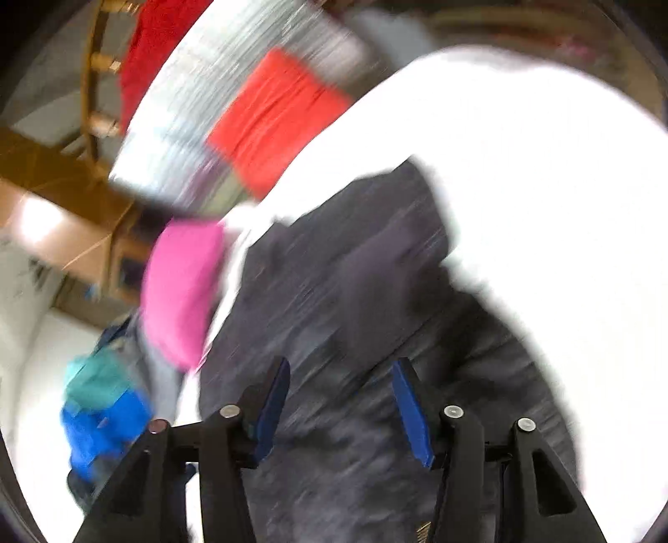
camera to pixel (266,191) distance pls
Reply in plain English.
In this image, the depth of pixel (266,191) is roughly 67.1 cm.
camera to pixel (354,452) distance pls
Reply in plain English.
In this image, the depth of pixel (354,452) is roughly 16.8 cm.
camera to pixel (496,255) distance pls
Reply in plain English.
In this image, the depth of pixel (496,255) is roughly 16.2 cm.
